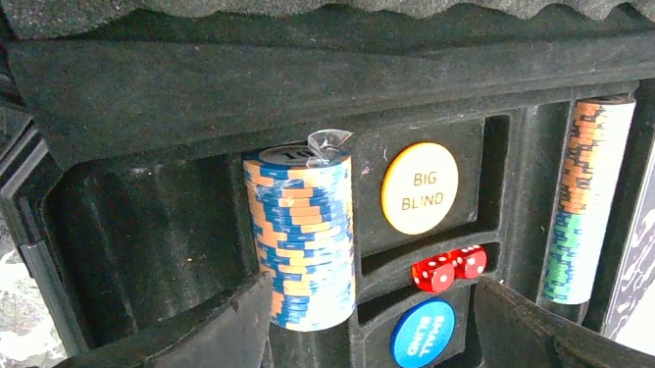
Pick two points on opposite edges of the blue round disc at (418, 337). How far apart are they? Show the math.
True size: about 4.9 cm
Edges: (395, 361), (450, 305)
Size in the image = sqrt((450 - 395)^2 + (361 - 305)^2) = 78 px
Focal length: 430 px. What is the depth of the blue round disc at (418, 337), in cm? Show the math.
Depth = focal length * true size / size in the image = 430 * 4.9 / 78 = 27.0 cm
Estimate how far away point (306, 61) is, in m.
0.11
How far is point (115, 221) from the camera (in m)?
0.14
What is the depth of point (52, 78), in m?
0.09
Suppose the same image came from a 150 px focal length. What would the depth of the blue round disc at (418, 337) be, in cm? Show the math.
Depth = focal length * true size / size in the image = 150 * 4.9 / 78 = 9.4 cm
